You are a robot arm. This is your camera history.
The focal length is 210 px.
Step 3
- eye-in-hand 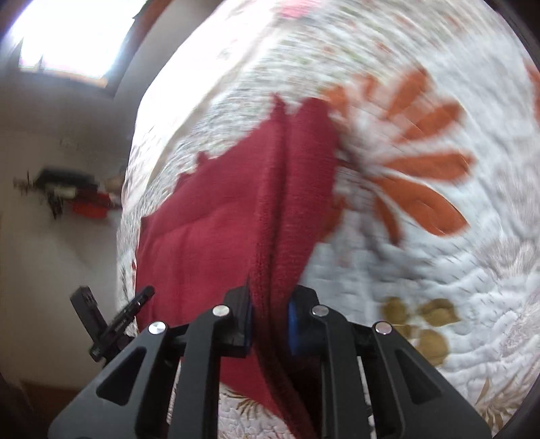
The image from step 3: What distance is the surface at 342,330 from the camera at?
roughly 2.6 in

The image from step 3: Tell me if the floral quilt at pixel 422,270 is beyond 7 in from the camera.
no

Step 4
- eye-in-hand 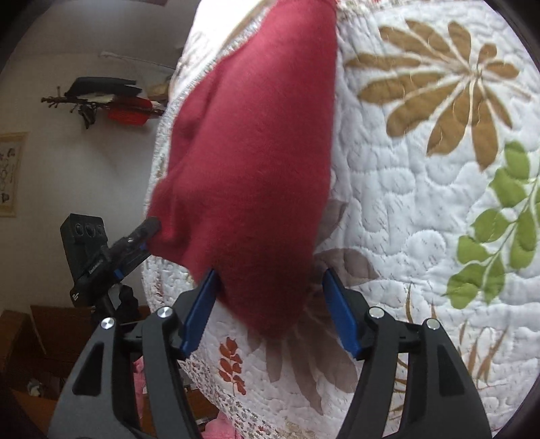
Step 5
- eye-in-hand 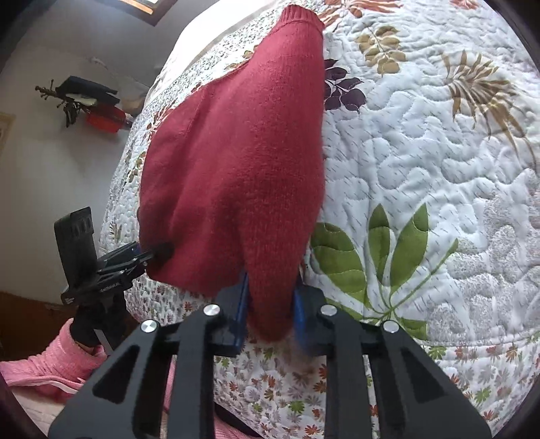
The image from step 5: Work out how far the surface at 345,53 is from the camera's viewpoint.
roughly 6.1 in

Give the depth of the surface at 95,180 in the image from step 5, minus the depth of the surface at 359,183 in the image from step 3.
59.5 in

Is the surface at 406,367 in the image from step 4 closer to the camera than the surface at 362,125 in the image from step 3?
yes

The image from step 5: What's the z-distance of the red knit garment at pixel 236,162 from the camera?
roughly 4.5 in

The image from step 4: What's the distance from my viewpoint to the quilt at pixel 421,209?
roughly 3.6 in

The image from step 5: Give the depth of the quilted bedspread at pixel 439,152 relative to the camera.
roughly 3.9 in

